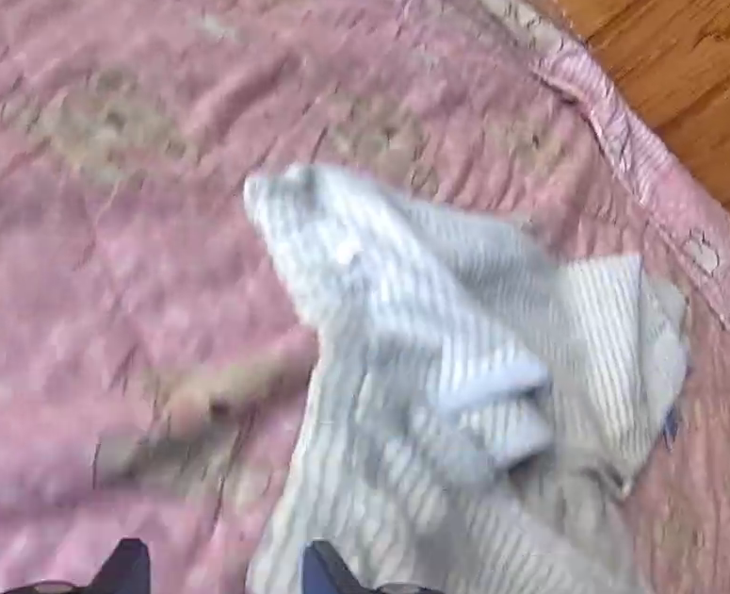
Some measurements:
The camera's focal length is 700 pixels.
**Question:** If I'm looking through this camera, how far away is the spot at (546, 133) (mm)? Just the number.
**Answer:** 440

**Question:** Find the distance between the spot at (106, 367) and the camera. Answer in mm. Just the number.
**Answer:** 187

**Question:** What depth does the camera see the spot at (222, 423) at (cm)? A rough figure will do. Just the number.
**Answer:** 20

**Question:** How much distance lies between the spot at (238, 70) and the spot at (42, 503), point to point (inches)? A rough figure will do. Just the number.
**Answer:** 8

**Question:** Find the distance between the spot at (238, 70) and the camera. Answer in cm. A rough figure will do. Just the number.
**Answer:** 29

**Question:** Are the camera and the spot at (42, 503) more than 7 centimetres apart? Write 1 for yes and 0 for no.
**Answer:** 1

